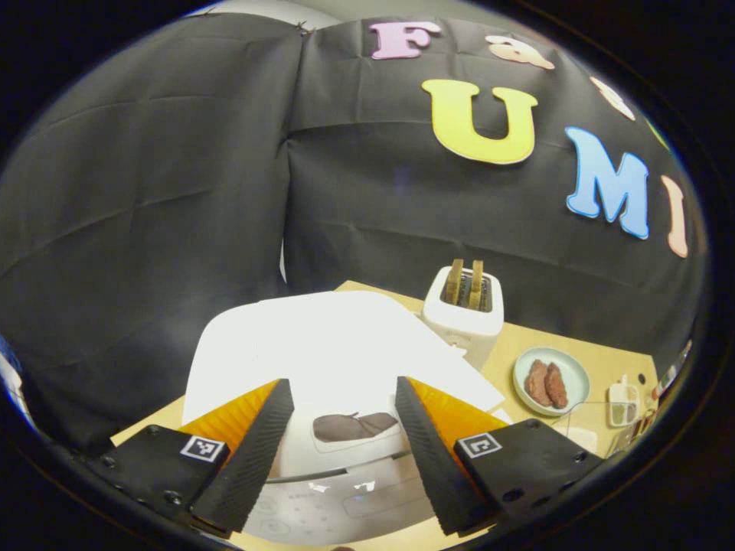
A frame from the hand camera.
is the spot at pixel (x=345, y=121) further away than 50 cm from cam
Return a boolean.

true

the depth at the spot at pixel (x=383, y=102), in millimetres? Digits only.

610

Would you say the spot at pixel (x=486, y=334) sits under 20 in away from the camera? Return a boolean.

true

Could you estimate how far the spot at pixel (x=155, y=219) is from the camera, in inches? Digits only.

19.3

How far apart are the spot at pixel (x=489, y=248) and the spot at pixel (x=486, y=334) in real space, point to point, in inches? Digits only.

17.2

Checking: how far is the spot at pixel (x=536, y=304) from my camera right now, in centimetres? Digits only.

65.6

